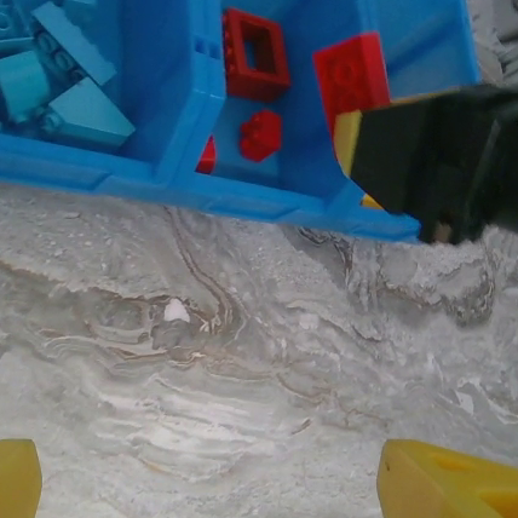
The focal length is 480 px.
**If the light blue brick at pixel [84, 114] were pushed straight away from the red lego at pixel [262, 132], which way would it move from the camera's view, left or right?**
Left

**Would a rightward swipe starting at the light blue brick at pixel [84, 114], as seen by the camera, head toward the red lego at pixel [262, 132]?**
Yes

